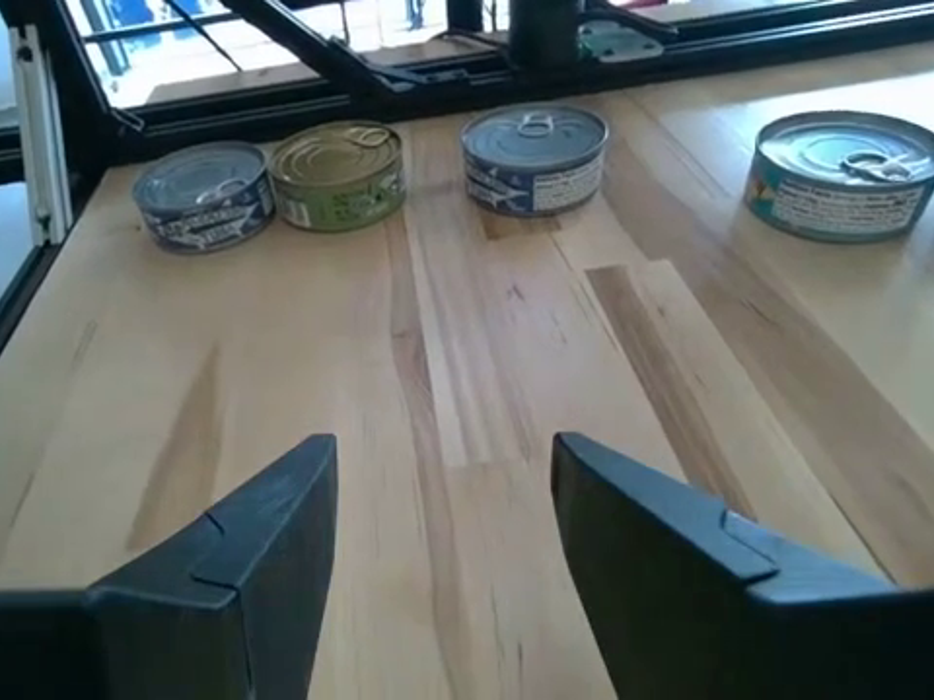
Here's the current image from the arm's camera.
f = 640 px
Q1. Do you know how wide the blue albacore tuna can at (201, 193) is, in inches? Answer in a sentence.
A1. The breadth of the blue albacore tuna can at (201, 193) is about 3.0 in.

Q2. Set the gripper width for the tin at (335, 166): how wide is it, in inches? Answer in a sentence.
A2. The tin at (335, 166) is approximately 3.0 in in width.

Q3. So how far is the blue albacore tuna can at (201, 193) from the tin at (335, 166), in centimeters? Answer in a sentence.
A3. The tin at (335, 166) lies at a distance from the blue albacore tuna can at (201, 193) of about 8.2 cm.

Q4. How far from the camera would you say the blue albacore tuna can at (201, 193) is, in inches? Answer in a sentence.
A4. From the lens, the blue albacore tuna can at (201, 193) is about 14.9 in away.

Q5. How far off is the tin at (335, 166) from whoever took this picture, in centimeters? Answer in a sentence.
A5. From the viewpoint of this photo, the tin at (335, 166) is 38.5 cm away.

